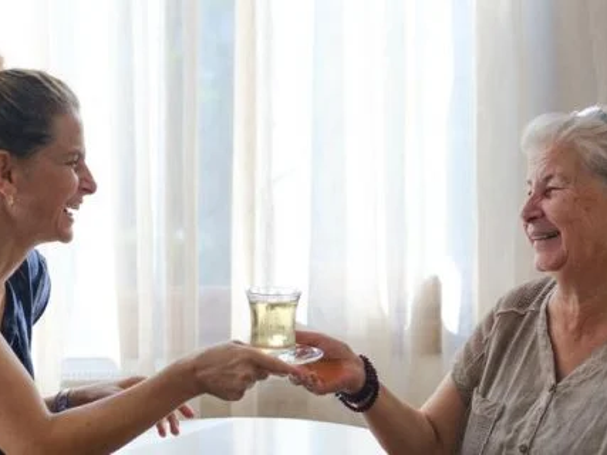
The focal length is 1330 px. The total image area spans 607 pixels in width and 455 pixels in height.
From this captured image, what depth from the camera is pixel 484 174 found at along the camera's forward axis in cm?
295

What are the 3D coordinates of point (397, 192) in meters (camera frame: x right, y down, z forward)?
(0.21, -0.08, 2.97)

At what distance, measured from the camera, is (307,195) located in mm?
2998

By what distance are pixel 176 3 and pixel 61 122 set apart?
3.24 ft

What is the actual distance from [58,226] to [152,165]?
94cm

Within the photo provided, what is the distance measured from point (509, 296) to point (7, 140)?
0.86 m

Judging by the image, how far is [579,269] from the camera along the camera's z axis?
2.06 metres

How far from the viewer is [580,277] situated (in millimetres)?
2069

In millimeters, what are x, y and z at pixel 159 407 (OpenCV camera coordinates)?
(-195, 245, 1813)

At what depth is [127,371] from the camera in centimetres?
305

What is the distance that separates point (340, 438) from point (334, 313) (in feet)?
2.24

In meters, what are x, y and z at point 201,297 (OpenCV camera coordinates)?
(-0.24, 0.16, 3.09)

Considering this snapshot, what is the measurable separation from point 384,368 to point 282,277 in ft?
1.02

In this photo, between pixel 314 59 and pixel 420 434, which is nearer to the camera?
pixel 420 434

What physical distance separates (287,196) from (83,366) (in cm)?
62

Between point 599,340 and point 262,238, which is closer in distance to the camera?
point 599,340

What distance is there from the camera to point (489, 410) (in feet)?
6.97

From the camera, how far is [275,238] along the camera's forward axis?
9.78ft

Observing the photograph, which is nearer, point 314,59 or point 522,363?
point 522,363

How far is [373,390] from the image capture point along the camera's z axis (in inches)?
85.3

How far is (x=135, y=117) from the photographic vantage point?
2.95m
